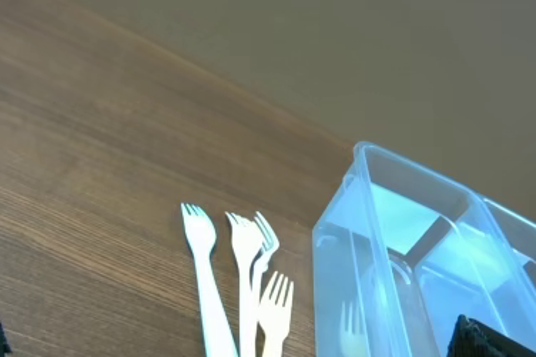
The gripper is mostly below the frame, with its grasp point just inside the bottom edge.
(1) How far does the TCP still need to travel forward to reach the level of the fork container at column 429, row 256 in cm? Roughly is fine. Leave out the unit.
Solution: 31
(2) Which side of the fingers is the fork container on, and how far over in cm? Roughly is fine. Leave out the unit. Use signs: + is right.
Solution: 20
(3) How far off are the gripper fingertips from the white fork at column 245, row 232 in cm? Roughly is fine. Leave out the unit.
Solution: 28
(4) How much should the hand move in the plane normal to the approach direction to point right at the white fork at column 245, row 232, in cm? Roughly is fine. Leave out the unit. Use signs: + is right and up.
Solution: [1, -13]
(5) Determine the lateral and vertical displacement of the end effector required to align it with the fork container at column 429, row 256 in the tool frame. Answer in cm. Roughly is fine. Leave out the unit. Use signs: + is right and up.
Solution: [20, -20]
